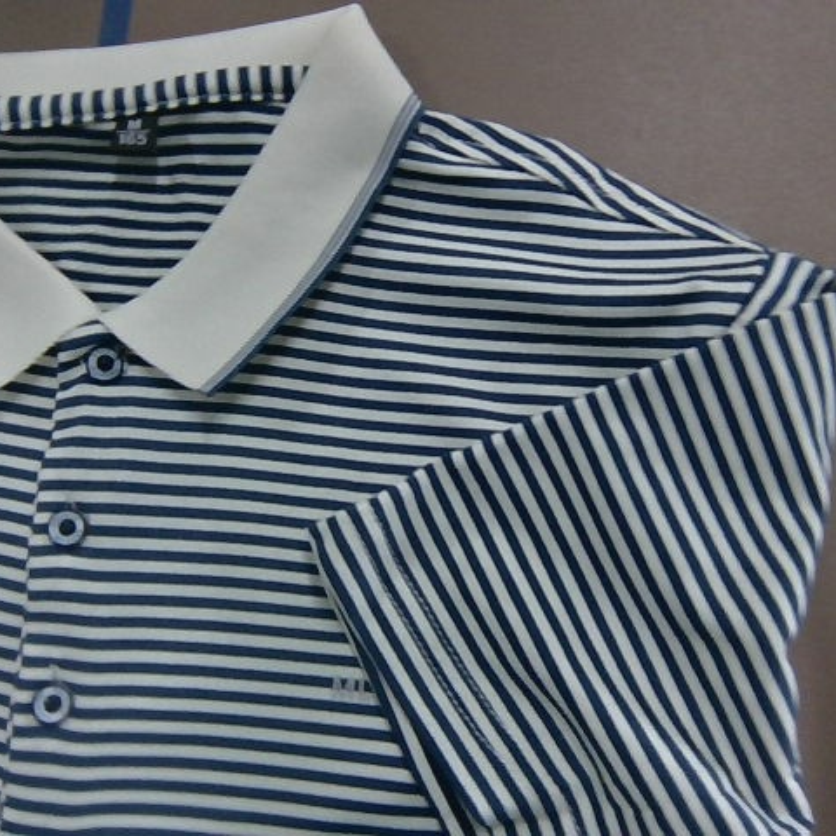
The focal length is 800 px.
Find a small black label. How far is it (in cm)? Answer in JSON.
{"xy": [134, 131], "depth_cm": 25.5}
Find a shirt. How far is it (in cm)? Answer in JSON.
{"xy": [356, 457], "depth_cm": 23.8}
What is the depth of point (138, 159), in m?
0.26
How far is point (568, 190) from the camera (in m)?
0.24
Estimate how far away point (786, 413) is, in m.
0.22
